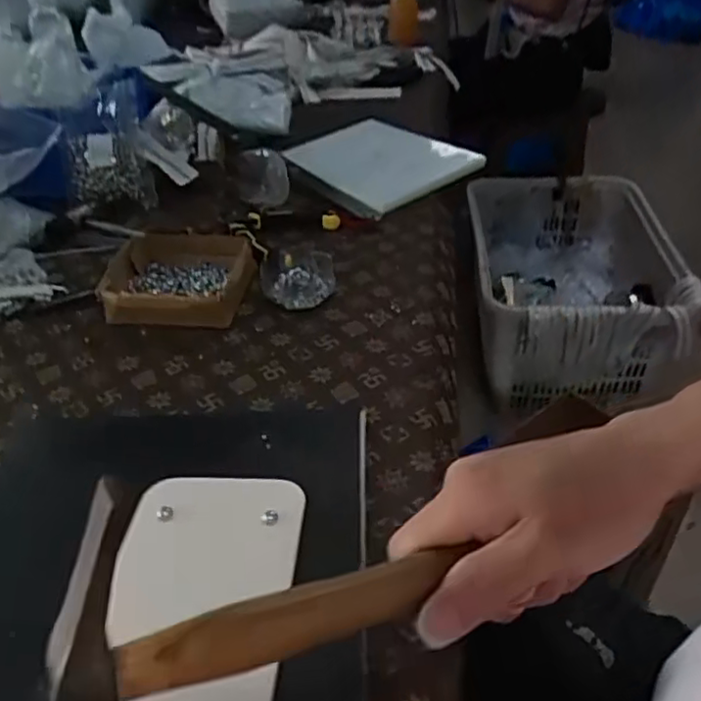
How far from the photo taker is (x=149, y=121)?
0.935 m

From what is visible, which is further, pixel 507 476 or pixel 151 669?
pixel 507 476

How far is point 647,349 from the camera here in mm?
1453

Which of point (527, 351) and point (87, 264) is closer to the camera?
point (87, 264)

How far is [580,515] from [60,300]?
57.6cm

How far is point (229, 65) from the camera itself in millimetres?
1162

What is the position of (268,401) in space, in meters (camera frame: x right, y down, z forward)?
(-0.071, 0.045, 0.576)

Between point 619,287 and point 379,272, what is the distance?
4.429 feet

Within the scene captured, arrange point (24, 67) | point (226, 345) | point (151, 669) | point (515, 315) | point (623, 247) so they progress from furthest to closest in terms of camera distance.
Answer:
point (623, 247), point (515, 315), point (24, 67), point (226, 345), point (151, 669)

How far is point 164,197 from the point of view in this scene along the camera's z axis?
0.875 metres

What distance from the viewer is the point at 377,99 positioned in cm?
124.1

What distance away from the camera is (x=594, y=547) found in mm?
283

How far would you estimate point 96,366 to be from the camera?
619mm

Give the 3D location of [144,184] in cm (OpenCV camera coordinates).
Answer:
(-26.2, -21.1, 84.7)

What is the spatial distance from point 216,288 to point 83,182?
0.249m

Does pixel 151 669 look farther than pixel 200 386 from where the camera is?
No

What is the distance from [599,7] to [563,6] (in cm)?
11.8

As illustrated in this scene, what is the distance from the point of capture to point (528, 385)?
1.530 metres

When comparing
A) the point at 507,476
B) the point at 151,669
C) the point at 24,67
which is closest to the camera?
the point at 151,669

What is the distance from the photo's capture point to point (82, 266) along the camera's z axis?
0.762m

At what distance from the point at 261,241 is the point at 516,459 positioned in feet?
1.762

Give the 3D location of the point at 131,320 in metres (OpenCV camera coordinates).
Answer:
(-0.213, -0.029, 0.649)

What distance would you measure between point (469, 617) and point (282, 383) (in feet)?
1.148
